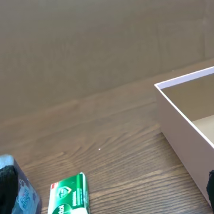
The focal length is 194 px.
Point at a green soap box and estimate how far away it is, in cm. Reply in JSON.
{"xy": [69, 196], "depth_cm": 26.8}
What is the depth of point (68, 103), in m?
0.603
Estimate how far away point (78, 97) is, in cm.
62.1
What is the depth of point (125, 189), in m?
0.288
